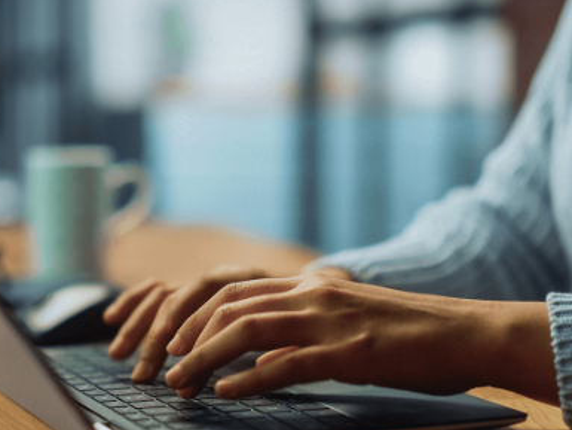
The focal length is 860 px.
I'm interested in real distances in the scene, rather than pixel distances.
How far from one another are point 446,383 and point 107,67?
9.99 feet

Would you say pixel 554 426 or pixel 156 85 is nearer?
pixel 554 426

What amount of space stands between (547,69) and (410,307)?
1.95ft

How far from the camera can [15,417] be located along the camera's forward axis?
536 millimetres

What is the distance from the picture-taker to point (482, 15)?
3.61 meters

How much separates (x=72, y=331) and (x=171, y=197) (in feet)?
9.19

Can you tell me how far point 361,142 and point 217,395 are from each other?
311 cm

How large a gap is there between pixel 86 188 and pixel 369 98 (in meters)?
2.53

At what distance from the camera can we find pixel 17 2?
11.6 ft

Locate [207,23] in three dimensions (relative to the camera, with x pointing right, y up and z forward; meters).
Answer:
(-0.31, 0.76, 3.44)

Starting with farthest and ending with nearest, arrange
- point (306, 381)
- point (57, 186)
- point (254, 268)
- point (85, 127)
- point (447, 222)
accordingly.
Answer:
point (85, 127)
point (57, 186)
point (447, 222)
point (254, 268)
point (306, 381)

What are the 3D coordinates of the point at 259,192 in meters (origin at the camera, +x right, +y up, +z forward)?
(-0.11, 0.09, 3.56)

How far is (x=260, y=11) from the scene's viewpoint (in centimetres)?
343

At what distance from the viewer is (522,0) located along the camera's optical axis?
3.46m

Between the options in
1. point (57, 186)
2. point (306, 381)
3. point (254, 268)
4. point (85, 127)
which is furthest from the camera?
point (85, 127)

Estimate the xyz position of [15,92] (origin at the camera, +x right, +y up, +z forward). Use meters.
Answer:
(-1.10, 0.49, 3.54)

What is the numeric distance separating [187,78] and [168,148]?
0.96 ft

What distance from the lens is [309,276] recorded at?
0.58 meters

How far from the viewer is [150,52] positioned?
3411mm

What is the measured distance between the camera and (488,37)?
360 cm

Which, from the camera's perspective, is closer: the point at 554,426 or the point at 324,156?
the point at 554,426

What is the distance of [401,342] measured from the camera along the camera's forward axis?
1.66 ft
